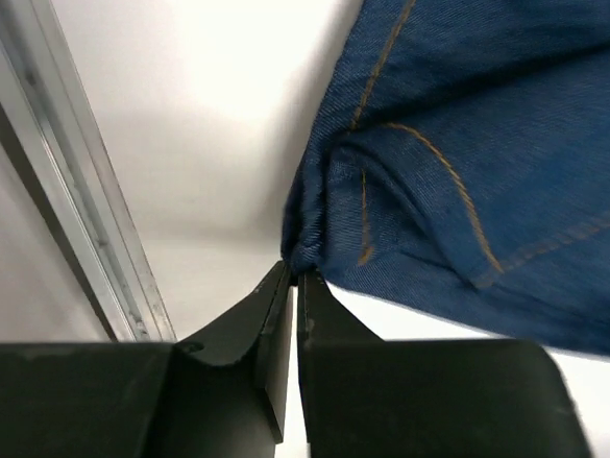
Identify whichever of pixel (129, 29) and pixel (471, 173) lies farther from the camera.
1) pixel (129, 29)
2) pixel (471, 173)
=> 2) pixel (471, 173)
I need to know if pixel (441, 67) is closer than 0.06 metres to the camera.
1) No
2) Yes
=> 1) No
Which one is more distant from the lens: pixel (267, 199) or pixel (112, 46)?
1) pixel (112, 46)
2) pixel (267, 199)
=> 2) pixel (267, 199)
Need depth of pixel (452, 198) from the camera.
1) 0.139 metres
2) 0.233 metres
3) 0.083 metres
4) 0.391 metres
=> 1) 0.139 metres
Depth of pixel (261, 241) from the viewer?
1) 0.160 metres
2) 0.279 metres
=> 1) 0.160 metres
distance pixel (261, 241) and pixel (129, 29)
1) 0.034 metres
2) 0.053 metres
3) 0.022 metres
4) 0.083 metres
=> 4) 0.083 metres
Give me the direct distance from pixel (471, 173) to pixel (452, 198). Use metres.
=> 0.011 metres
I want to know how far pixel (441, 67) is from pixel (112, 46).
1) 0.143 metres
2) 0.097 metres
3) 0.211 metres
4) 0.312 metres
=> 2) 0.097 metres
